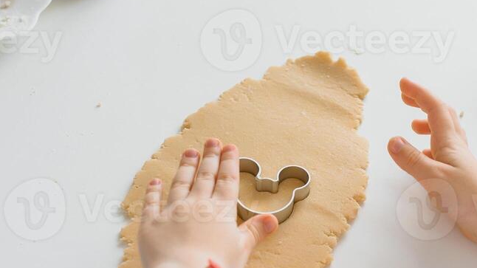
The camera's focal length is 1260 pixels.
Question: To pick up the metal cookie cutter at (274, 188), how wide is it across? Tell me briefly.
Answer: About 2.0 inches, judging by the image.

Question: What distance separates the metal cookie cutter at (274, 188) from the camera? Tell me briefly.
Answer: Around 32.4 inches.

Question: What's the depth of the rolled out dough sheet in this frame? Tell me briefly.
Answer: I'd estimate 33.4 inches.

